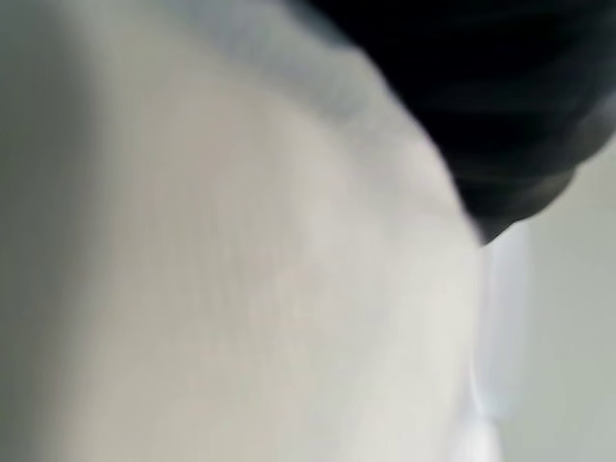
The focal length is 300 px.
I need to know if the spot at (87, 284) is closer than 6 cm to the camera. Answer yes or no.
no

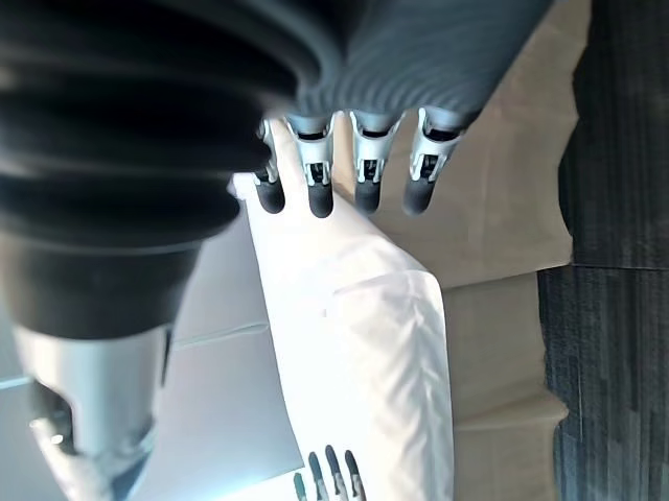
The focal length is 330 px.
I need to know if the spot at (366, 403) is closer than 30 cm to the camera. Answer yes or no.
no

